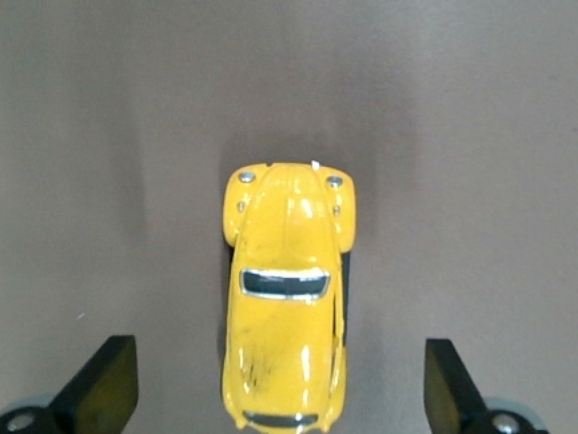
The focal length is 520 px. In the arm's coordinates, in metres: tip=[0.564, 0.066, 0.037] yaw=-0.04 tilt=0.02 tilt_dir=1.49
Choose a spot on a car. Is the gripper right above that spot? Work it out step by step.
Car: at (283, 302)
Where the gripper would land: (286, 344)
Gap right in the picture ~ -0.001 m
Gap up in the picture ~ 0.014 m
Picture right, in the arm's axes = (cos(yaw), sin(yaw)) = (cos(-0.04), sin(-0.04)) = (0.999, -0.040)
Picture up, in the arm's axes = (-sin(yaw), cos(yaw)) = (0.040, 0.999)
Move = gap right * picture right + gap up * picture up = -0.001 * (0.999, -0.040) + 0.014 * (0.040, 0.999) = (0.000, 0.014) m
Target = tip + move = (0.564, 0.066) + (0.000, 0.014) = (0.564, 0.080) m
Distance to move = sqrt(0.000**2 + 0.014**2) = 0.014 m
Lined up (within 0.02 m)? 0.014 < 0.02, so yes
